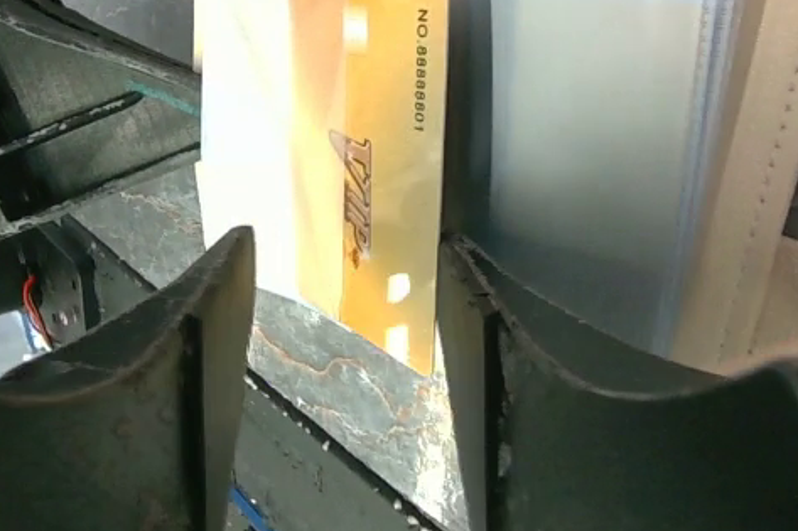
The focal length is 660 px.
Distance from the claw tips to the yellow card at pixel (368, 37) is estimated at 4.6 cm.
